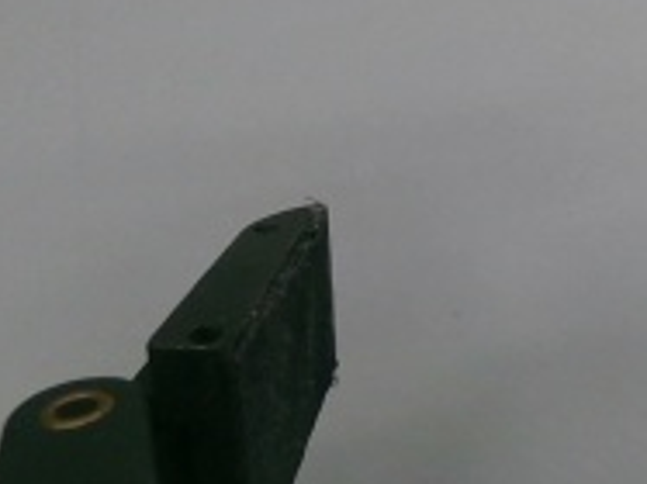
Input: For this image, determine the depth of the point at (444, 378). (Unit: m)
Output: 0.143 m.
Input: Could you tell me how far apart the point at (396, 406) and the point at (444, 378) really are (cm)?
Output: 1.1 cm.
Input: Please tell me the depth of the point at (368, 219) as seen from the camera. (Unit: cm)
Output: 16.7 cm.
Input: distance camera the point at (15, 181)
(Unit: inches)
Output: 7.1 in.
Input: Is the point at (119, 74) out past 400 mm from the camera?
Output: No.
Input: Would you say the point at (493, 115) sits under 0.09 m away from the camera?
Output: No.
